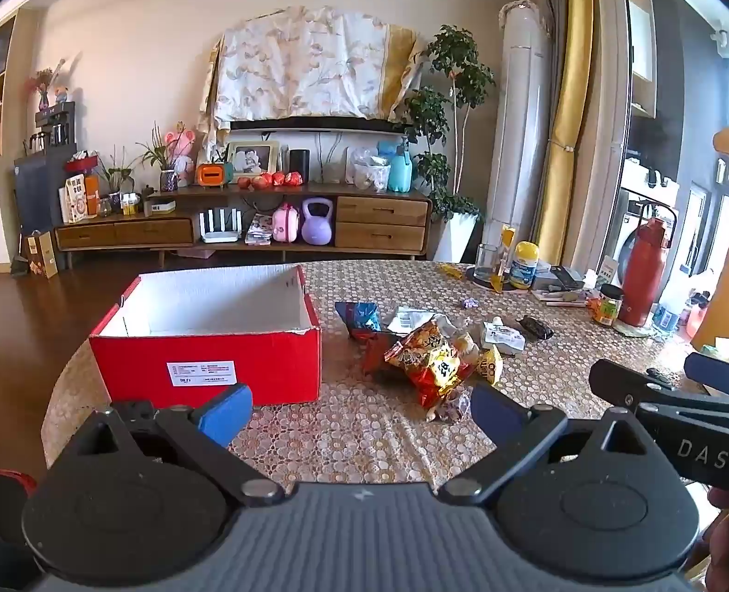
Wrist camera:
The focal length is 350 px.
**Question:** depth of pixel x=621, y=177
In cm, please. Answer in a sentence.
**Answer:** Looking through the camera, pixel x=621, y=177 is about 139.1 cm away.

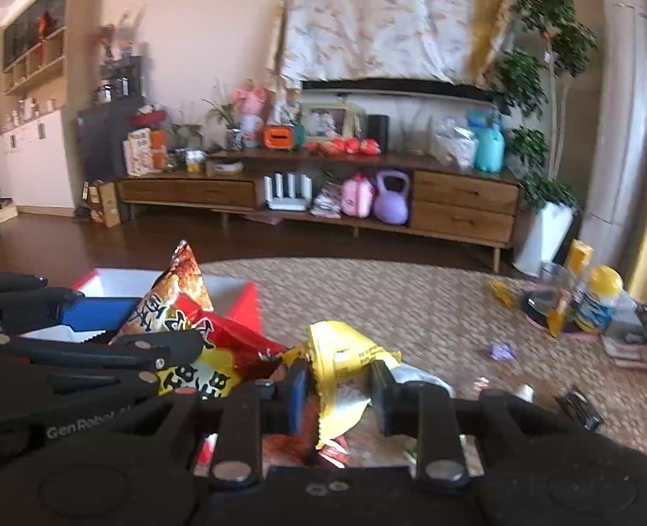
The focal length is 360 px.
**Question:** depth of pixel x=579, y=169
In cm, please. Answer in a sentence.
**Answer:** Looking through the camera, pixel x=579, y=169 is about 146.0 cm away.

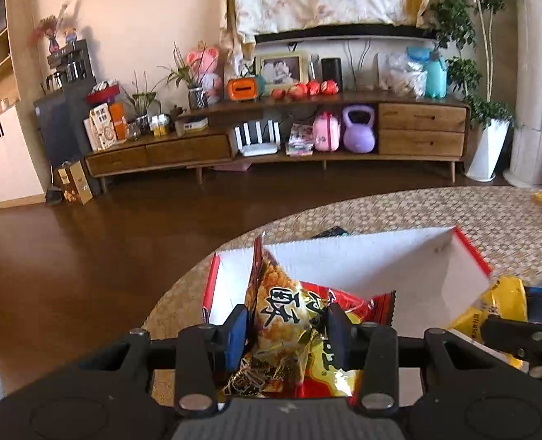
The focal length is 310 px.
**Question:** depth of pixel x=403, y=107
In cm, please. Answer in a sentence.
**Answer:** Looking through the camera, pixel x=403, y=107 is about 143.8 cm away.

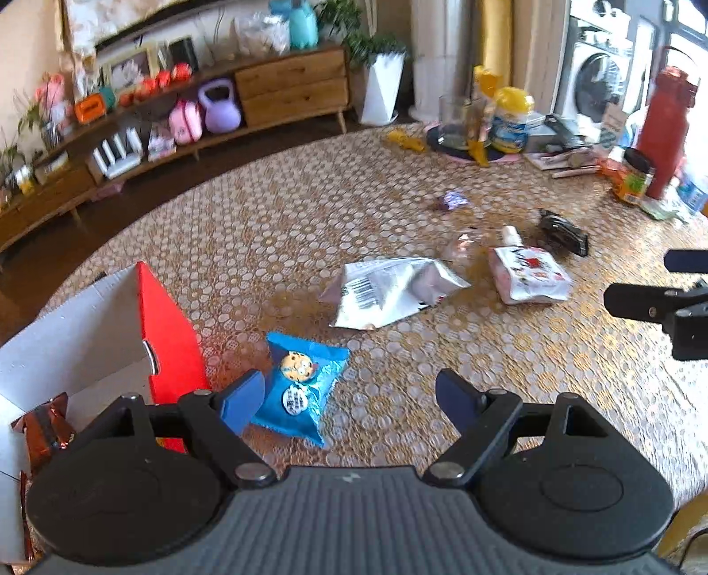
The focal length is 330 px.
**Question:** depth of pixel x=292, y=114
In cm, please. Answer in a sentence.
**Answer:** Looking through the camera, pixel x=292, y=114 is about 139.4 cm away.

